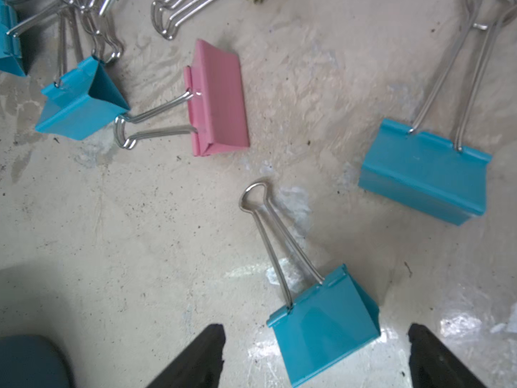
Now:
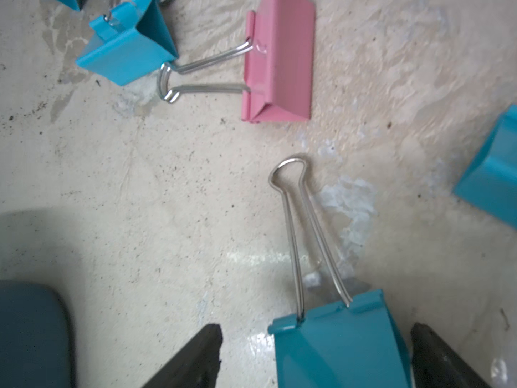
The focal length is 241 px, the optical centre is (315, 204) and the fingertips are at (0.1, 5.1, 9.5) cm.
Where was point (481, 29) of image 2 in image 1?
[359, 64]
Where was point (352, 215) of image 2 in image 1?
[294, 216]
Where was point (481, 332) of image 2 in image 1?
[395, 282]
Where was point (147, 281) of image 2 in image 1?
[135, 307]
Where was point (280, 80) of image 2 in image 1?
[217, 123]
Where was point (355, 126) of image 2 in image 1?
[284, 147]
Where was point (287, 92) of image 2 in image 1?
[225, 131]
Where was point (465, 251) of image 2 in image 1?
[375, 226]
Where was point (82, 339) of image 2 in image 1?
[81, 374]
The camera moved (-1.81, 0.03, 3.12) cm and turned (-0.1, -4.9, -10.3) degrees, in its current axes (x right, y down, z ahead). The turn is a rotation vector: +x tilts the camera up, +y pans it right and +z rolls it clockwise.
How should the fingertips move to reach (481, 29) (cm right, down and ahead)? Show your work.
Match in image 1: (359, 64)
Lens distortion: small
With the camera's turn undone = (359, 64) rotated by (0.1, 4.9, 10.3) degrees = (406, 72)
Parallax in x = 406 - 481 = -75 px
Pixels from centre = 406 - 315 = 91 px
Depth = (focal length * move right - pixels from centre * move ahead) / parallax = (241 * (-1.81) - 91 * 3.12) / (-75) = (-436.21 - 283.92) / (-75) = -720.13 / (-75) = 9.6 cm
Right of the camera ~ 6.6 cm
Down from the camera ~ -6.5 cm
Offset = (right, down, depth) - fingertips = (6.6, -6.5, 9.6) - (0.1, 5.1, 9.5) = (6.5, -11.6, 0.1) cm
Would the fingertips close on that exact spot? no
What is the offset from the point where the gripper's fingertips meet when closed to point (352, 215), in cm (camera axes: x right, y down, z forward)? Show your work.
Match in image 1: (294, 216)
Lens distortion: small
With the camera's turn undone = (294, 216) rotated by (0.1, 4.9, 10.3) degrees = (313, 213)
Parallax in x = 313 - 352 = -39 px
Pixels from centre = 313 - 315 = -2 px
Depth = (focal length * move right - pixels from centre * move ahead) / parallax = (241 * (-1.81) - (-2) * 3.12) / (-39) = (-436.21 - (-6.24)) / (-39) = -429.97 / (-39) = 11.0 cm
Right of the camera = (x - centre x) * depth / focal length = (352 - 315) * 11.0 / 241 = 1.7 cm
Down from the camera = (y - centre y) * depth / focal length = (215 - 204) * 11.0 / 241 = 0.5 cm
Offset = (right, down, depth) - fingertips = (1.7, 0.5, 11.0) - (0.1, 5.1, 9.5) = (1.6, -4.6, 1.5) cm
Would the fingertips close on that exact spot? no
